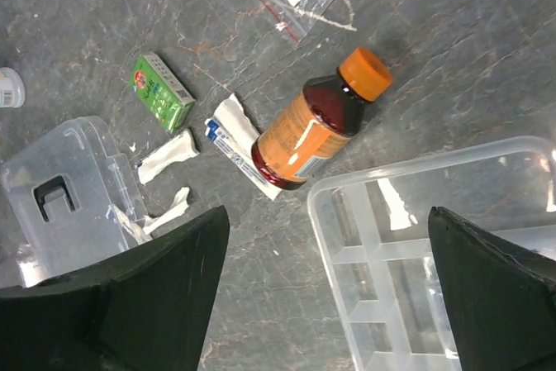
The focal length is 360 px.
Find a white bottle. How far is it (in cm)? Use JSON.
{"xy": [3, 86], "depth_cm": 39.5}
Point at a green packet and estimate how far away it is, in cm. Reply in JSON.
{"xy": [168, 100], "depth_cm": 28.8}
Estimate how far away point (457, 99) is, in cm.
21.2
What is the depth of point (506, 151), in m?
0.207
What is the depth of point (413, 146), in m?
0.230
